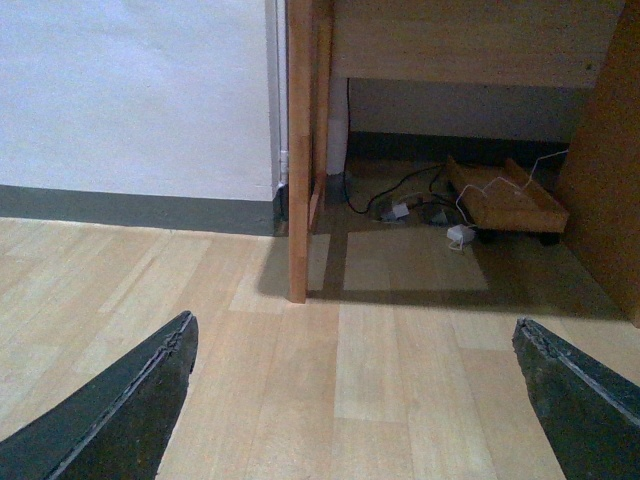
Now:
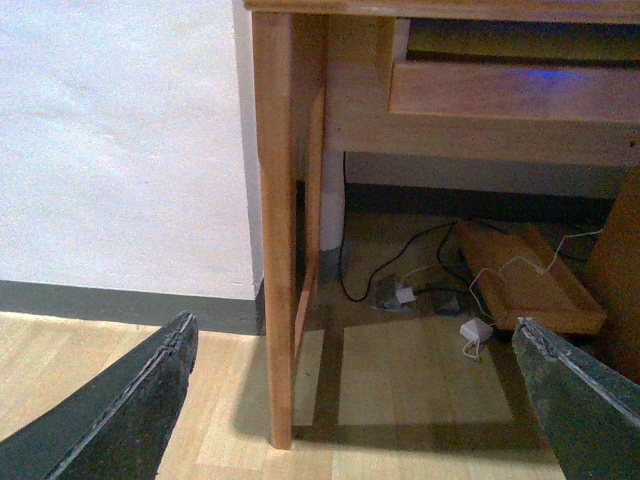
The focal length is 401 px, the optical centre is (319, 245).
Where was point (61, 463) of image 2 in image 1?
on the gripper
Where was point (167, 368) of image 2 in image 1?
on the gripper
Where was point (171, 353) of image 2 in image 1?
on the gripper
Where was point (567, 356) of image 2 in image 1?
on the gripper
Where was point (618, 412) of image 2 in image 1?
on the gripper
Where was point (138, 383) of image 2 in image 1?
on the gripper
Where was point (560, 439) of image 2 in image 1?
on the gripper
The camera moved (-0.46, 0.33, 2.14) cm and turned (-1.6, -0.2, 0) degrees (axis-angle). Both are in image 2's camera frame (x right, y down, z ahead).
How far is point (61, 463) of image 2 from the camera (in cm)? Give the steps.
Same point in image 1: it moves with the camera, so can't triangulate
Estimated depth ≈ 5.7 cm
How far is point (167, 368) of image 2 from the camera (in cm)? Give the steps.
Same point in image 1: it moves with the camera, so can't triangulate
Estimated depth ≈ 8.3 cm
